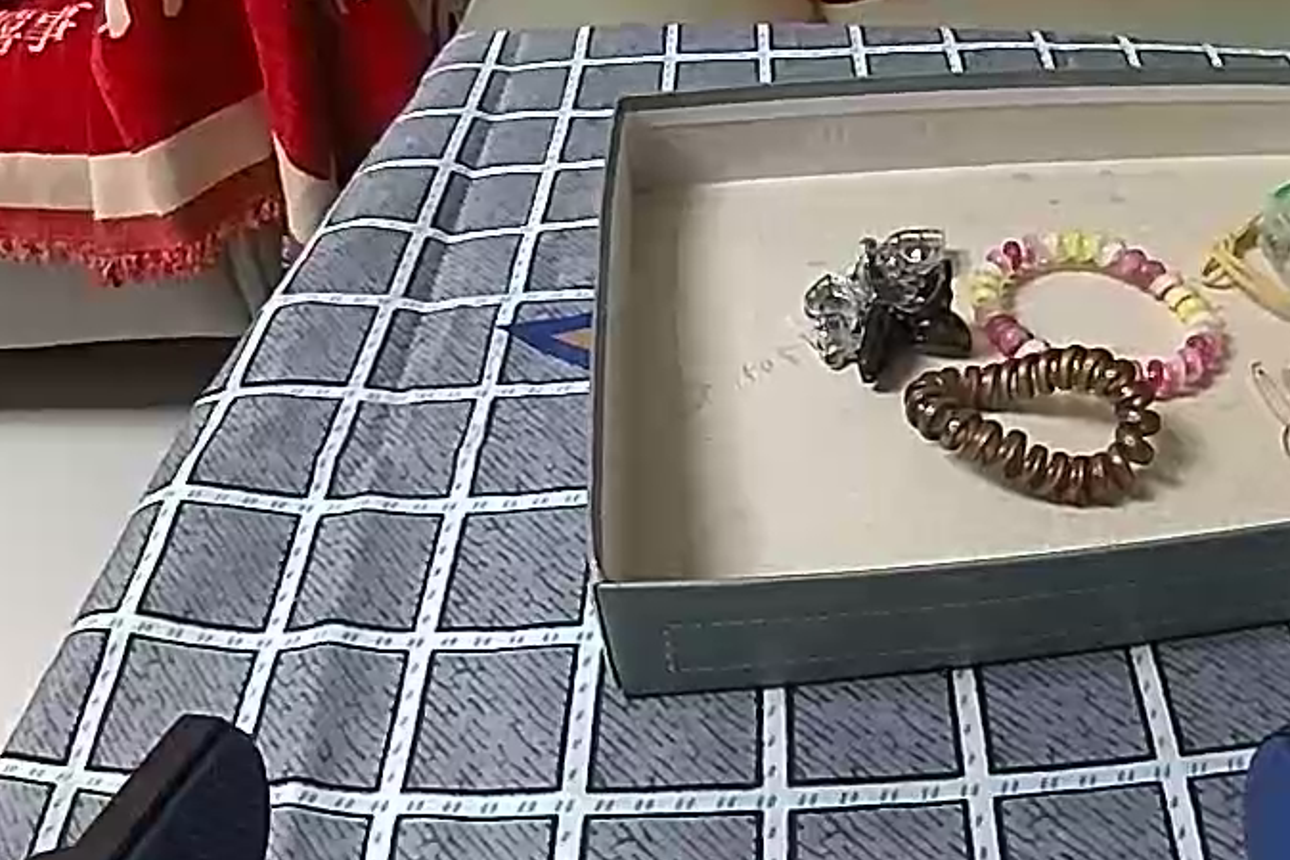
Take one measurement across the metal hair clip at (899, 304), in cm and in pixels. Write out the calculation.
Real size ≈ 4.0 cm
Edge pixels: (807, 327), (951, 292)
Size in pixels = √((951 − 807)² + (327 − 292)²) = 148 px
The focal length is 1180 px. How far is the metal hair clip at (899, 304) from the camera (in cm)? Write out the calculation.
Depth = focal length × real size ÷ size in pixels = 1180 × 4.0 ÷ 148 = 31.9 cm
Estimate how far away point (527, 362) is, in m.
0.328
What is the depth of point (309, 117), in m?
0.821
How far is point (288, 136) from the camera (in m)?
0.826
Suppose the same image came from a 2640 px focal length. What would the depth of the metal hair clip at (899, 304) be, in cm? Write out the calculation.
Depth = focal length × real size ÷ size in pixels = 2640 × 4.0 ÷ 148 = 71.4 cm
